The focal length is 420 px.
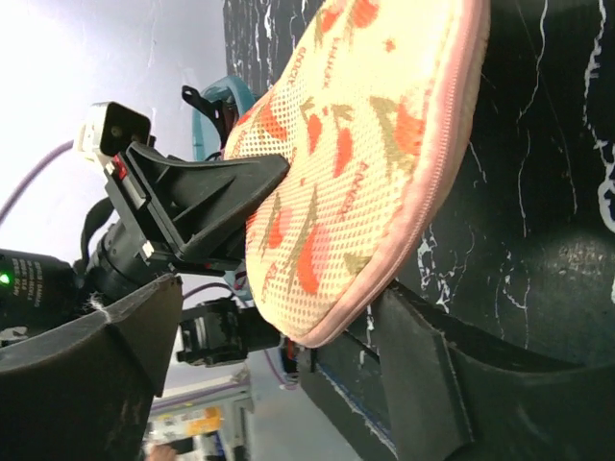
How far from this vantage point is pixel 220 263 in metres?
0.280

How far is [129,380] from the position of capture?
101 millimetres

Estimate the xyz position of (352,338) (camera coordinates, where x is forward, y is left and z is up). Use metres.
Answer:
(0.422, -0.045, -0.109)

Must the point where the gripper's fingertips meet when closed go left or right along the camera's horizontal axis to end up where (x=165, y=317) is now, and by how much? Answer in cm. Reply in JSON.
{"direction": "left", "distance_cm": 3.3}

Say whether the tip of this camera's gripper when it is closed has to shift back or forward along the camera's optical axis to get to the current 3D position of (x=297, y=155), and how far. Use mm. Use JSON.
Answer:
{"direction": "forward", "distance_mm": 80}

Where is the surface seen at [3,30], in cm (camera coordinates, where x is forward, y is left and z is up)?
(66.5, 49.8, 32.8)

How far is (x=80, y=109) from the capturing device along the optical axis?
0.722m

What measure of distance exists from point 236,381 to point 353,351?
559 millimetres

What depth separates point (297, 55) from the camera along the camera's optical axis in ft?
0.773

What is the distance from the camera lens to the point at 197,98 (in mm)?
555

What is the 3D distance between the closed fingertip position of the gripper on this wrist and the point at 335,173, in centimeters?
5.1

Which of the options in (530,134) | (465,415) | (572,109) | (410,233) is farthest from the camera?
(530,134)

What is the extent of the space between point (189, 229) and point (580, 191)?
21.1 cm

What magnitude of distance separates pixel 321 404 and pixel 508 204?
1.226ft

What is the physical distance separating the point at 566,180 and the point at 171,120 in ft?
2.368

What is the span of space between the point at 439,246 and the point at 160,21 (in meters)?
0.708

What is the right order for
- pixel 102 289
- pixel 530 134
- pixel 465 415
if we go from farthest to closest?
pixel 102 289 → pixel 530 134 → pixel 465 415

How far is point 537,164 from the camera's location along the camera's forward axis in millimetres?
210

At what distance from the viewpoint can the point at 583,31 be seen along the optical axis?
7.19 inches

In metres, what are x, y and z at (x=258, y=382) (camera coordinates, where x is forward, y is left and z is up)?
(0.806, 0.095, -0.297)

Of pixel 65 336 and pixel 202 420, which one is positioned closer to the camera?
pixel 65 336

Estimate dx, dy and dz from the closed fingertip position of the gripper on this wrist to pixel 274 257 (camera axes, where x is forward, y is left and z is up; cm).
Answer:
(5.1, 0.4, 0.6)

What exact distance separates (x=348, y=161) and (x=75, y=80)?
29.03 inches

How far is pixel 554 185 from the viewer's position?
202mm

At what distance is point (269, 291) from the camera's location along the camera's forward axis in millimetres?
188

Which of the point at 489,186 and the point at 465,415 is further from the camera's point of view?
the point at 489,186

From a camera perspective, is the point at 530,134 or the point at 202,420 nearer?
the point at 530,134
